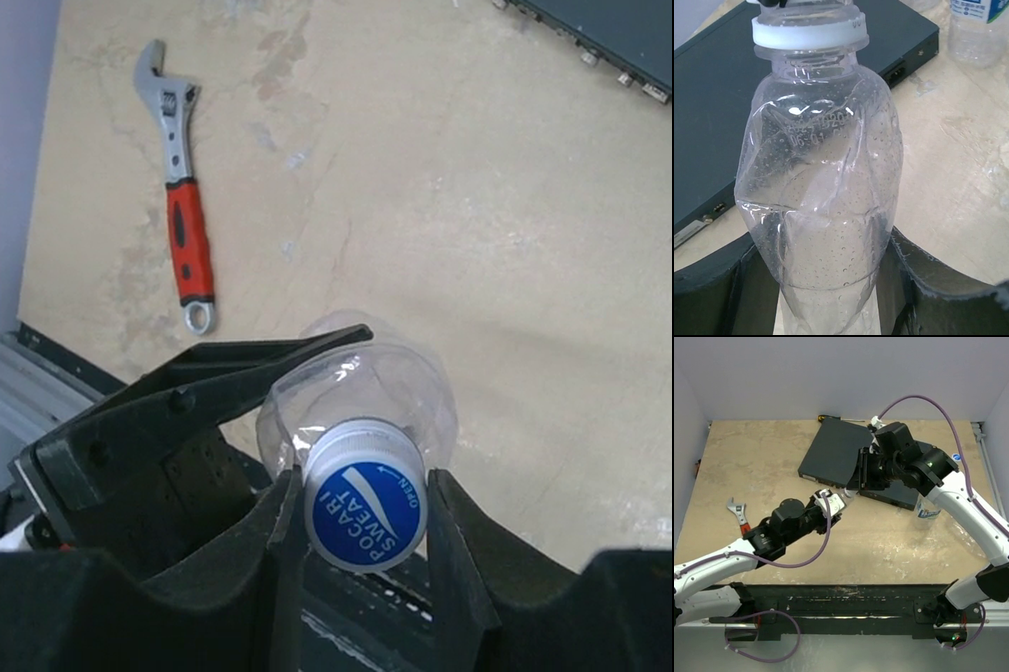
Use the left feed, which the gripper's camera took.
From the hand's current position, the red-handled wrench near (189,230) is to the left.
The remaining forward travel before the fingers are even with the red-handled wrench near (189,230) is 14.5 in.
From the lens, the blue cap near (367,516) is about 5.0 in away.
